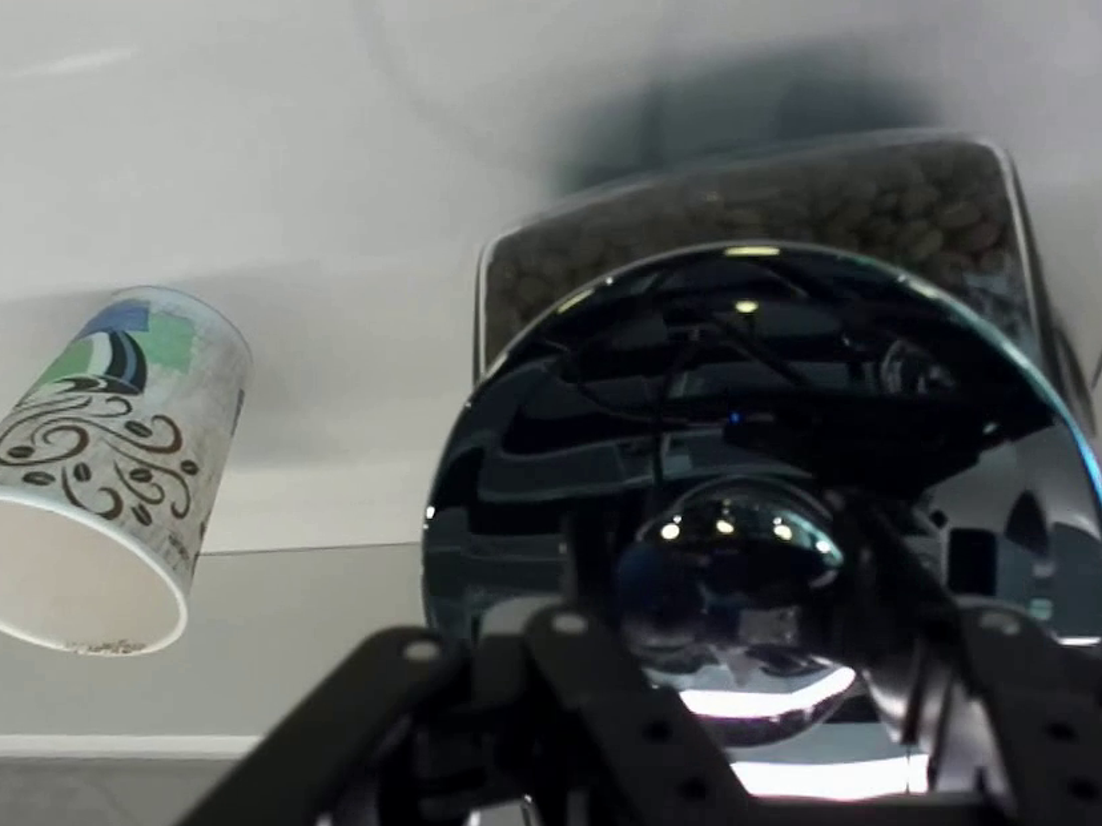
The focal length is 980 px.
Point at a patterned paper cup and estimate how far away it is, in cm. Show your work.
Position in the image: (95, 466)
Opposite edges: (20, 399), (196, 562)
Apparent size = √((196 − 20)² + (562 − 399)²) = 240 px
Actual size ≈ 7.7 cm
Distance = focal length × actual size ÷ apparent size = 980 × 7.7 ÷ 240 = 31.4 cm
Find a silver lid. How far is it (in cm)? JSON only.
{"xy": [748, 351], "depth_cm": 17.5}
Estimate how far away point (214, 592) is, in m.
0.475
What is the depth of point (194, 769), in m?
0.430
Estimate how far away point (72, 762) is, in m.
0.445
